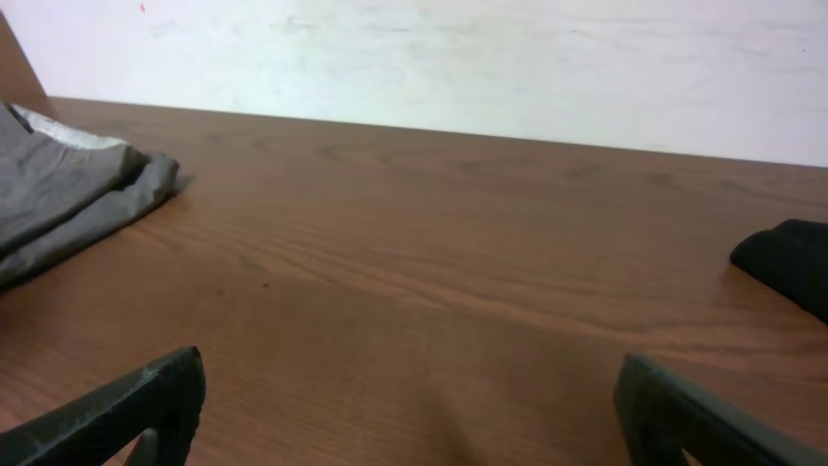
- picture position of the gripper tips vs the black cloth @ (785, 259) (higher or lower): lower
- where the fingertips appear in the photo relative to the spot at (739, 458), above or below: above
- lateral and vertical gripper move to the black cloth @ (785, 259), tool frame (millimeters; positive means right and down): [297, 87]
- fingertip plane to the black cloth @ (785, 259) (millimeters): 222
